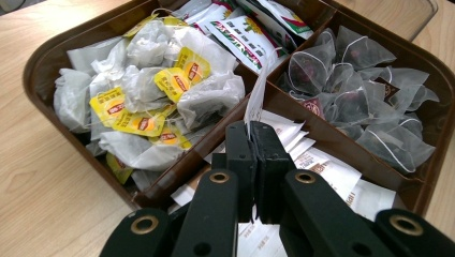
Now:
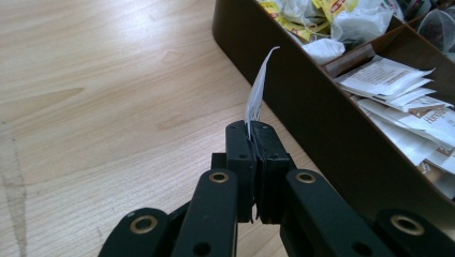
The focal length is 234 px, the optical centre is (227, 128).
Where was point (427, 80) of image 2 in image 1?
[304, 133]
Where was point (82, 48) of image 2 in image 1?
out of view
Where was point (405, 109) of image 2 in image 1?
hidden
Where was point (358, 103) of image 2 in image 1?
hidden
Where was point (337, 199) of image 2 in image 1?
on the gripper
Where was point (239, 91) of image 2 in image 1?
[104, 200]
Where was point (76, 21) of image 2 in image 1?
out of view
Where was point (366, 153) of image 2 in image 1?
out of view
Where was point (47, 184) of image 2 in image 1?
out of view
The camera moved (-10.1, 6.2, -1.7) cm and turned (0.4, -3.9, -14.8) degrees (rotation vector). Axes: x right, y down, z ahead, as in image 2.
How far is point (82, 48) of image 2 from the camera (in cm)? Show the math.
Same point in image 1: out of view, so can't triangulate
Depth ≈ 18.7 cm
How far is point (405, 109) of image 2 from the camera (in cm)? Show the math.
Same point in image 1: hidden, so can't triangulate
Depth ≈ 16.2 cm
